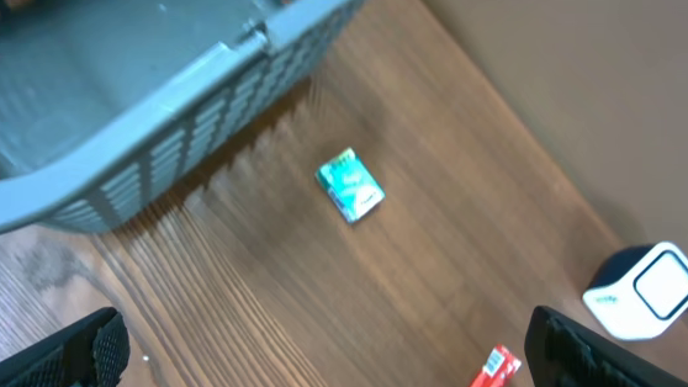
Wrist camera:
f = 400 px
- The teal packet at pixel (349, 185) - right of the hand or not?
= Yes
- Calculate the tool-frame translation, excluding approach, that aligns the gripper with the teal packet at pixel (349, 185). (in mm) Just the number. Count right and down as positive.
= [25, 133]
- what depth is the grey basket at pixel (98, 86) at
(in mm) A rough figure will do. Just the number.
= 415
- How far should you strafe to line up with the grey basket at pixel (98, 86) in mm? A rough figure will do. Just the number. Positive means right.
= -240
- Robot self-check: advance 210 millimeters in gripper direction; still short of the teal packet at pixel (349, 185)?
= Yes
